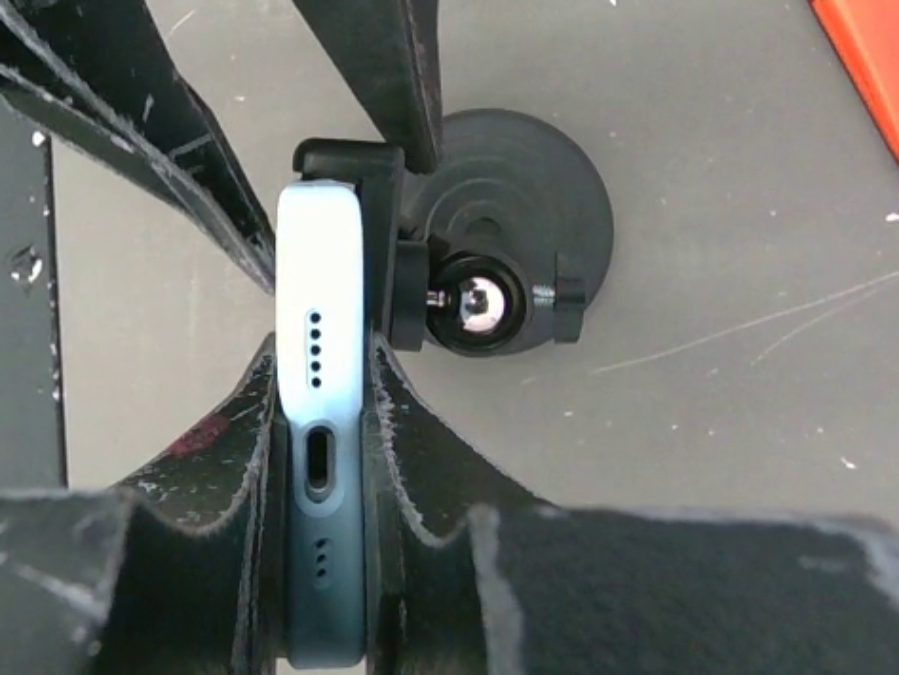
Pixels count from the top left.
Input: Let me know the length of the phone at column 320, row 234. Report lengths in centimeters. A rough figure will do. Spell it out.
Output: Seven centimetres
Input: Looking at this photo, what's the depth of the phone at column 320, row 234? Report lengths in centimeters. A rough figure will do. Spell it out.
Output: Ten centimetres
